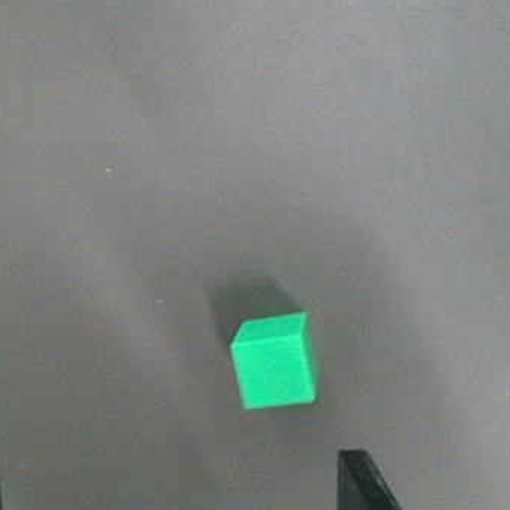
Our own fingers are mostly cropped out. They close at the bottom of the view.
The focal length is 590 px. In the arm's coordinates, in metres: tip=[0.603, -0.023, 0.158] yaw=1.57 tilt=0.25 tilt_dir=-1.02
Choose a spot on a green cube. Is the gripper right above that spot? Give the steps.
Green cube: pixel (274, 362)
Spot straight below the gripper: (241, 341)
Gap right in the picture ≈ 0.017 m
Gap up in the picture ≈ -0.009 m
Picture right, in the arm's axes = (cos(yaw), sin(yaw)) = (cos(1.57), sin(1.57)) = (0.001, 1.000)
Picture up, in the arm's axes = (-sin(yaw), cos(yaw)) = (-1.000, 0.001)
Move = gap right · picture right + gap up · picture up = 0.017 · (0.001, 1.000) + (-0.009) · (-1.000, 0.001) = (0.009, 0.017) m
Target = tip + move = (0.603, -0.023) + (0.009, 0.017) = (0.612, -0.006) m
Distance to move = √(0.009² + 0.017²) = 0.019 m
Lined up (within 0.02 m)? 0.019 < 0.02, so yes
